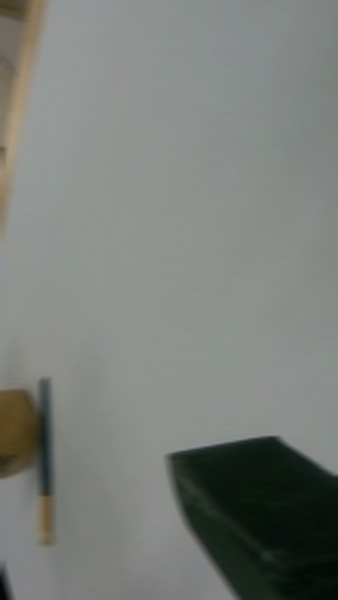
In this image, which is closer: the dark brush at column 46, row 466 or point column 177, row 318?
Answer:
Point column 177, row 318 is closer to the camera.
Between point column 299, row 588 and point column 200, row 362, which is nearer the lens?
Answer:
Closer: point column 299, row 588
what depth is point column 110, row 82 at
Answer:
Close to 296 mm.
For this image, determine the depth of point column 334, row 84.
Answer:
The depth is 166 mm.
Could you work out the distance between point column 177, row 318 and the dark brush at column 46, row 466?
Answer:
~250 mm
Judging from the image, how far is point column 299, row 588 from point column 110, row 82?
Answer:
roughly 306 mm
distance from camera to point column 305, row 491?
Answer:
About 75 mm.
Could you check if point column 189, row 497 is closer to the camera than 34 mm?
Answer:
nope
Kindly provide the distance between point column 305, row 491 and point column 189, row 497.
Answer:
20 mm or so.
